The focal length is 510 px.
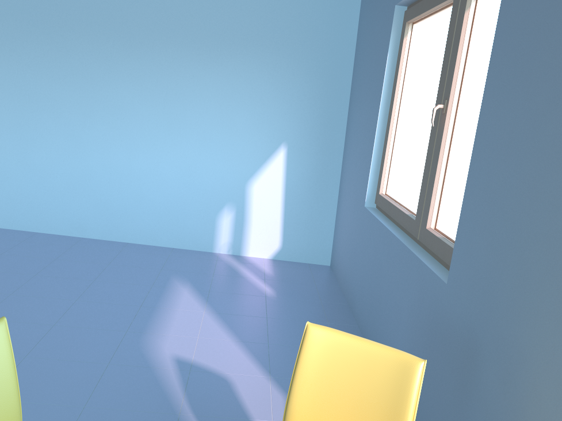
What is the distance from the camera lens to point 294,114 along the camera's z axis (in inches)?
169

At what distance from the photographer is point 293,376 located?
145 cm

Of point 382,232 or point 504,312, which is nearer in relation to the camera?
point 504,312

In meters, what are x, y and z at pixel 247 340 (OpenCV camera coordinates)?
(-0.19, 0.72, 2.85)

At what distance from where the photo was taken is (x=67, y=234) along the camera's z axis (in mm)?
4355

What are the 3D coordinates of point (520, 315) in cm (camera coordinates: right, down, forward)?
(66, 29, 141)

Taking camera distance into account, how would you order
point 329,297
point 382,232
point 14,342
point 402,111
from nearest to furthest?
point 14,342
point 382,232
point 402,111
point 329,297

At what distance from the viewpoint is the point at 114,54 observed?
4.16 meters

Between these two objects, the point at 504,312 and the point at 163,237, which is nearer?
the point at 504,312

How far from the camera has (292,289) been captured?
3718 mm

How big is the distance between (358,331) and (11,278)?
2.26 m

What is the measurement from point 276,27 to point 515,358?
3476mm

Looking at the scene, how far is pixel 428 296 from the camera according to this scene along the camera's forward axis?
2.10 metres

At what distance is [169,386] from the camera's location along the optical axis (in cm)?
231

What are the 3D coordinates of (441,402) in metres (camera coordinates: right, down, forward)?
(0.59, 0.70, 1.87)

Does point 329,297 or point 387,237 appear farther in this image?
point 329,297

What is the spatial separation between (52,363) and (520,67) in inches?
90.0

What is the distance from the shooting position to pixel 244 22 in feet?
13.8

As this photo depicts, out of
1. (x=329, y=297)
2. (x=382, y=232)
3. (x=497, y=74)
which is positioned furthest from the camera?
(x=329, y=297)

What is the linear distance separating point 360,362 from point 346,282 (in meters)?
2.33

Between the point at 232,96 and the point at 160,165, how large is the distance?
83 centimetres

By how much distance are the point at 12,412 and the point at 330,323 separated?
219 cm

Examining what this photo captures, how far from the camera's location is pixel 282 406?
2256 mm
